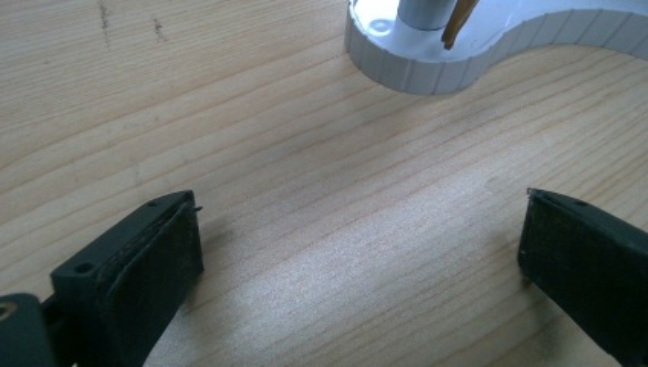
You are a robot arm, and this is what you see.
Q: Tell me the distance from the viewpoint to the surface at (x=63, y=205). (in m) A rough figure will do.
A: approx. 0.10 m
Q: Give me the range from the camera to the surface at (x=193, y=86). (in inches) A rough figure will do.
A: approx. 5 in
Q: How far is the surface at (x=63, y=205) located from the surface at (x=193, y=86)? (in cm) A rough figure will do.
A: approx. 6 cm
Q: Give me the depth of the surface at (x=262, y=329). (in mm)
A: approx. 87 mm
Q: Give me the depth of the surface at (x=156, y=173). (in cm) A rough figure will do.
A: approx. 11 cm
